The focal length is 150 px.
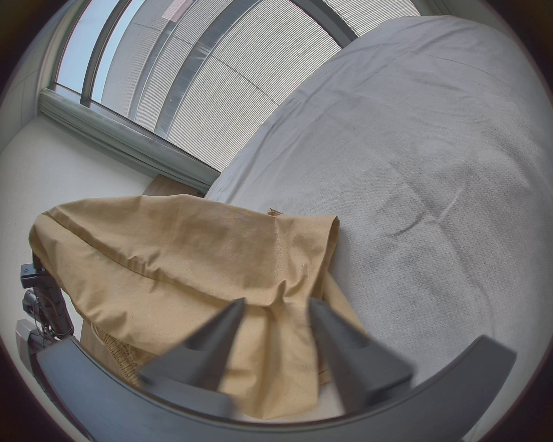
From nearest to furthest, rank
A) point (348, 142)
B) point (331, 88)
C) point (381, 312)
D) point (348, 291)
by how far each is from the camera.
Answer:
1. point (381, 312)
2. point (348, 291)
3. point (348, 142)
4. point (331, 88)

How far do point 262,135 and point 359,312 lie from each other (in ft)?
2.29

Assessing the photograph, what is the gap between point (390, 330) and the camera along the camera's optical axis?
7.6cm

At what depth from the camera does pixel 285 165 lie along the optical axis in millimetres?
309

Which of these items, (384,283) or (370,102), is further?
(370,102)

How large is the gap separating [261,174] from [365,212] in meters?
0.31

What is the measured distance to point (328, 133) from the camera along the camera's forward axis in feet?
0.78

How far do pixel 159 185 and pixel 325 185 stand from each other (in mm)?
1347

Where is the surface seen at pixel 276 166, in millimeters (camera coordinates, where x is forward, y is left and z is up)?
(339, -2, 126)

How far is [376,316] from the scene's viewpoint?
3.52 inches

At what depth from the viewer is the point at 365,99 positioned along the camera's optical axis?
0.637 feet

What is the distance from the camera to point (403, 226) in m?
0.10

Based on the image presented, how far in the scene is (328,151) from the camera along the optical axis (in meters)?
0.22

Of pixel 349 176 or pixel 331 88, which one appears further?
pixel 331 88

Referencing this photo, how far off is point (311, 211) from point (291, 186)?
80 mm

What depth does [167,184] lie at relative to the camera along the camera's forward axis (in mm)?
1077

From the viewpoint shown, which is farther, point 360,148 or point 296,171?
point 296,171

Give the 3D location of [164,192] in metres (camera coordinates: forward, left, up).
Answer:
(1.031, 0.907, 0.229)

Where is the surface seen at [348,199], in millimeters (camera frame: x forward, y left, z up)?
(156, -81, 24)

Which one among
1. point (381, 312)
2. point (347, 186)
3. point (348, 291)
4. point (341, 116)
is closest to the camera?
point (381, 312)

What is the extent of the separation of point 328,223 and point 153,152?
1354mm

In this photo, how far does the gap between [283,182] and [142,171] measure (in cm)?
143.6

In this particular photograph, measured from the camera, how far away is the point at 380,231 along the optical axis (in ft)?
0.38
